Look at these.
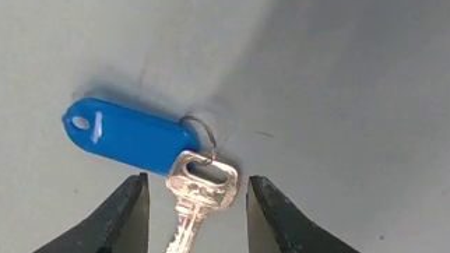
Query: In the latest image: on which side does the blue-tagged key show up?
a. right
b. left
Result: b. left
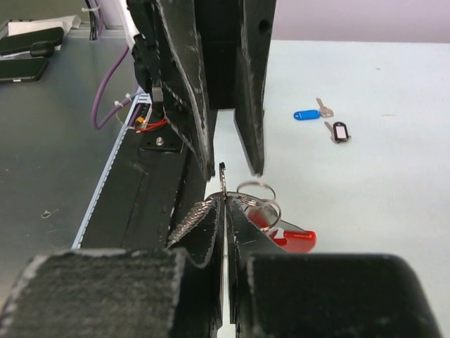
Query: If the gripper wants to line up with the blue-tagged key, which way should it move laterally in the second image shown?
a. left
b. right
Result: b. right
